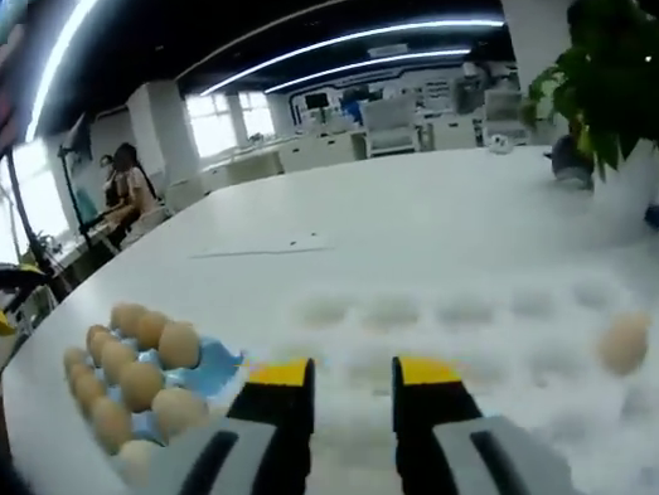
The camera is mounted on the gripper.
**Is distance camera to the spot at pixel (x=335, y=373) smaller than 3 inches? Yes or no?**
No

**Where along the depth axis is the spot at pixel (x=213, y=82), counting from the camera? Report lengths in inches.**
Around 168.6 inches

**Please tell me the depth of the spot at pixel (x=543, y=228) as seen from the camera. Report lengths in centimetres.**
Around 24.5 centimetres

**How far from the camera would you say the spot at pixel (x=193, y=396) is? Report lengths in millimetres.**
Around 130 millimetres

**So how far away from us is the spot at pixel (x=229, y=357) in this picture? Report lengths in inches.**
Around 7.0 inches

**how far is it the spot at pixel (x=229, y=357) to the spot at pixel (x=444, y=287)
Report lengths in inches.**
Around 7.4 inches

